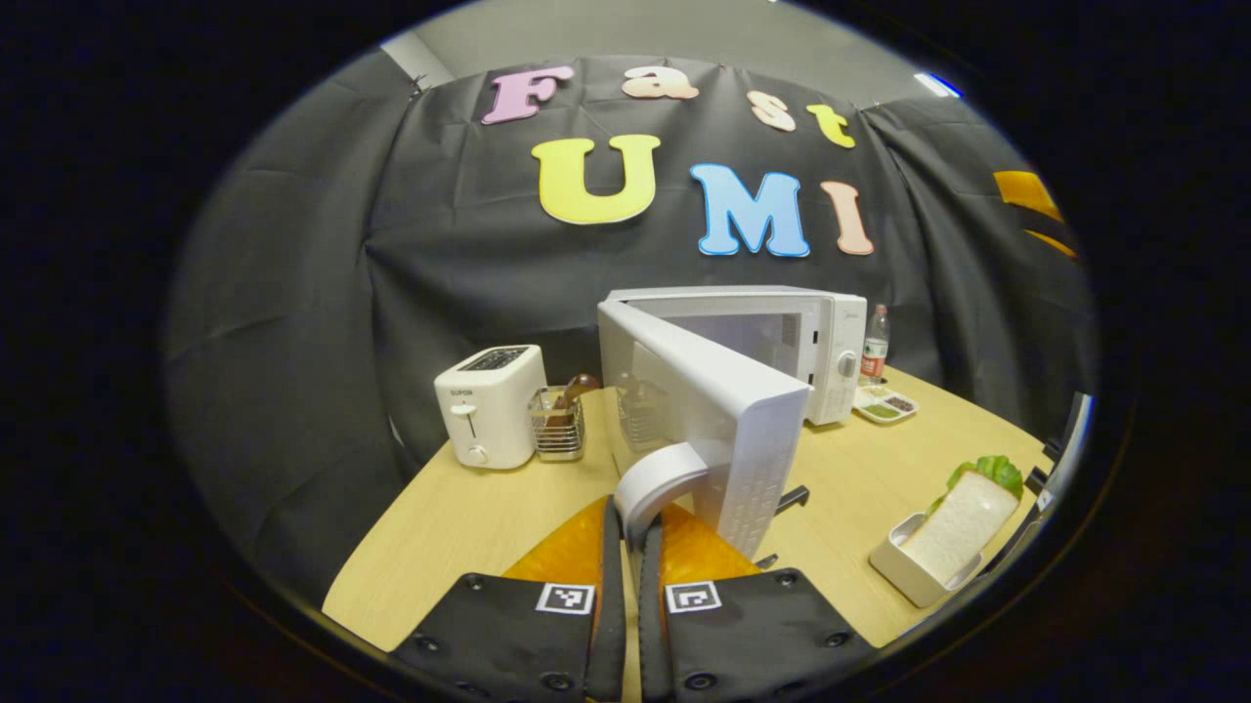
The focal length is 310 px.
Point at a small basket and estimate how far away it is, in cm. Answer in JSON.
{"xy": [558, 426], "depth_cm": 46.9}
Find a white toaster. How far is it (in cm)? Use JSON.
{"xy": [484, 389], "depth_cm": 39.8}
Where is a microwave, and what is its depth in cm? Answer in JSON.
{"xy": [788, 325], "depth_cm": 49.1}
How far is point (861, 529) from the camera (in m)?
0.240
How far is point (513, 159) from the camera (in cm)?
63.8
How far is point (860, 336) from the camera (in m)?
0.425
